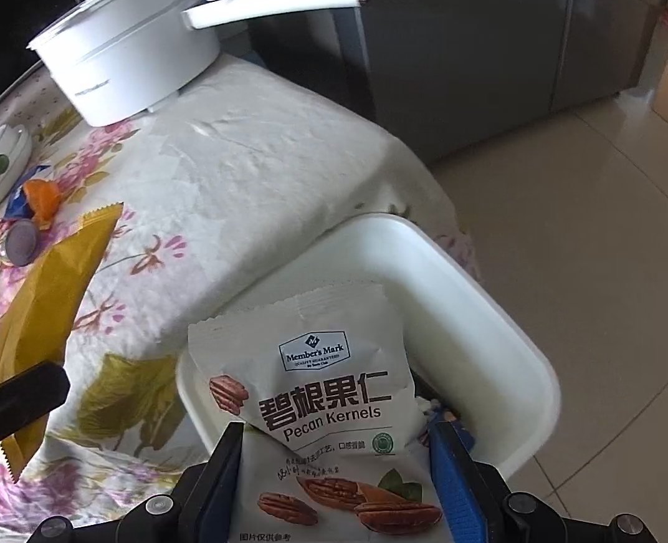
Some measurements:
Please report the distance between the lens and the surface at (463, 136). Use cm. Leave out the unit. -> 60.4
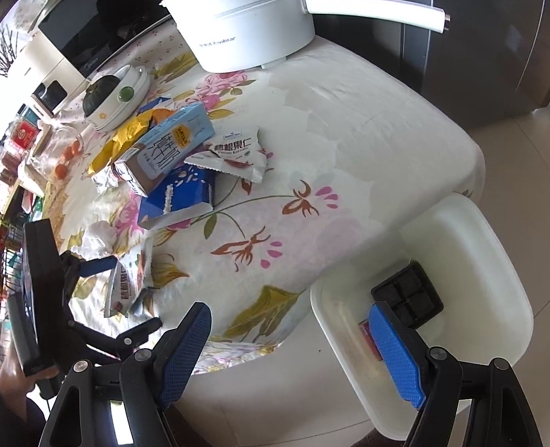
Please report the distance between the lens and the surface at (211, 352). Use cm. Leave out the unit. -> 28.2
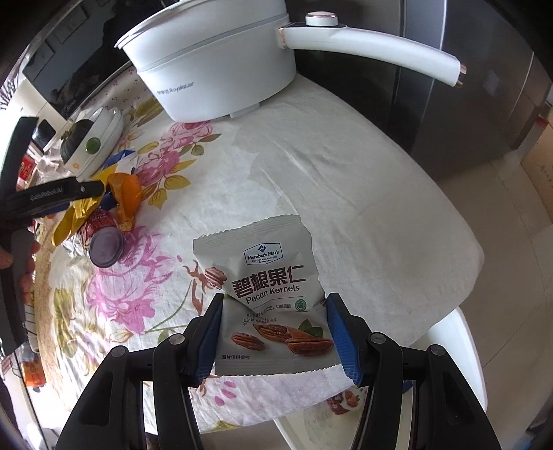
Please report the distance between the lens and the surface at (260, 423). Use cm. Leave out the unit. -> 12.3
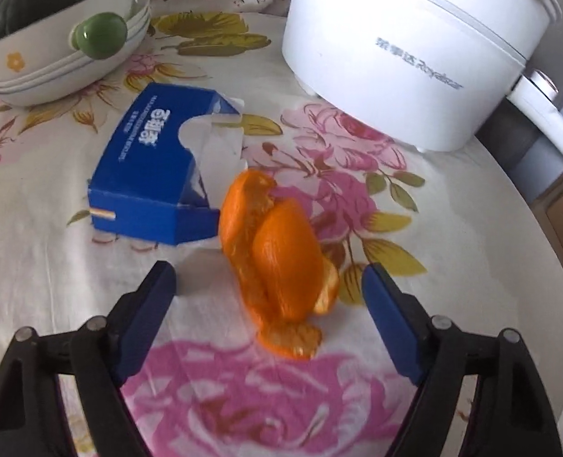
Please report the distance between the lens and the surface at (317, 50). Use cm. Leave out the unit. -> 16.9
